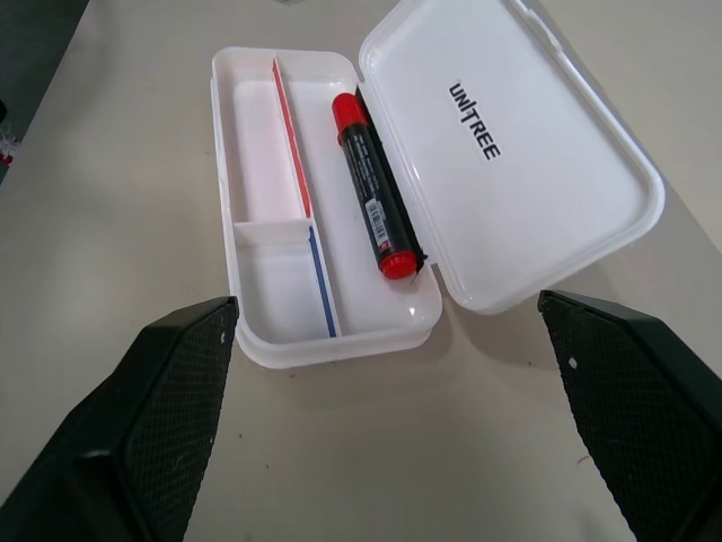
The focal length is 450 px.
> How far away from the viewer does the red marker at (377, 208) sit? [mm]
210 mm.
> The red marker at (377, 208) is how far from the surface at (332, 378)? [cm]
8.1 cm.
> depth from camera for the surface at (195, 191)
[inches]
9.1 in.
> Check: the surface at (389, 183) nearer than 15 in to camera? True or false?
True.
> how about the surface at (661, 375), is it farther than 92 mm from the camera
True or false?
False.
